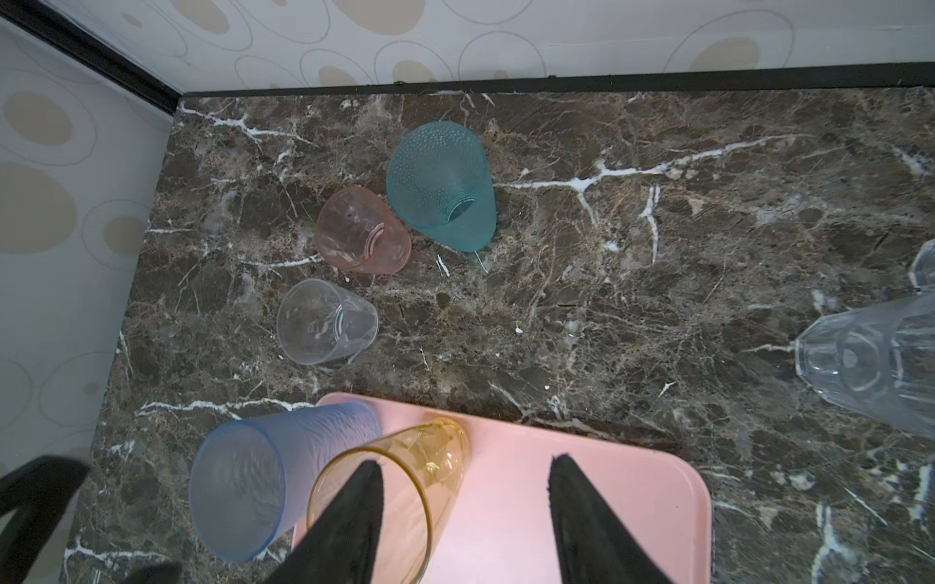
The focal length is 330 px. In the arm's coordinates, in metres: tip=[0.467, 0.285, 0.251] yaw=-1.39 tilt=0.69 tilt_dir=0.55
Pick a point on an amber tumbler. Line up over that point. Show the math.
Amber tumbler: pixel (423, 457)
Going straight down, the gripper lands at: (534, 387)
Gap right in the image ~ -0.063 m
Gap up in the image ~ -0.032 m
Image right, in the arm's axes = (cos(yaw), sin(yaw)) = (cos(-1.39), sin(-1.39)) = (0.180, -0.984)
Image up, in the arm's axes = (-sin(yaw), cos(yaw)) = (0.984, 0.180)
Move = gap right * image right + gap up * image up = -0.063 * (0.180, -0.984) + (-0.032) * (0.984, 0.180) = (-0.043, 0.056) m
New position = tip + move = (0.467, 0.285) + (-0.043, 0.056) = (0.424, 0.341) m
Length of the move = sqrt((-0.043)**2 + 0.056**2) = 0.071 m
Lined up before the move (within 0.02 m)? 0.071 >= 0.02, so no
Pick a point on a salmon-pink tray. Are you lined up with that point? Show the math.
Salmon-pink tray: pixel (498, 540)
Going straight down, the gripper lands at: (534, 387)
Gap right in the image ~ -0.038 m
Gap up in the image ~ -0.129 m
Image right, in the arm's axes = (cos(yaw), sin(yaw)) = (cos(-1.39), sin(-1.39)) = (0.180, -0.984)
Image up, in the arm's axes = (-sin(yaw), cos(yaw)) = (0.984, 0.180)
Move = gap right * image right + gap up * image up = -0.038 * (0.180, -0.984) + (-0.129) * (0.984, 0.180) = (-0.134, 0.014) m
New position = tip + move = (0.467, 0.285) + (-0.134, 0.014) = (0.333, 0.299) m
Length of the move = sqrt((-0.134)**2 + 0.014**2) = 0.135 m
Lined up (within 0.02 m)? 0.135 >= 0.02, so no
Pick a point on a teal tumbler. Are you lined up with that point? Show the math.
Teal tumbler: pixel (433, 147)
Going straight down, the gripper lands at: (534, 387)
Gap right in the image ~ -0.060 m
Gap up in the image ~ 0.179 m
Image right, in the arm's axes = (cos(yaw), sin(yaw)) = (cos(-1.39), sin(-1.39)) = (0.180, -0.984)
Image up, in the arm's axes = (-sin(yaw), cos(yaw)) = (0.984, 0.180)
Move = gap right * image right + gap up * image up = -0.060 * (0.180, -0.984) + 0.179 * (0.984, 0.180) = (0.165, 0.091) m
New position = tip + move = (0.467, 0.285) + (0.165, 0.091) = (0.632, 0.376) m
Length of the move = sqrt(0.165**2 + 0.091**2) = 0.188 m
Lined up (within 0.02 m)? 0.188 >= 0.02, so no
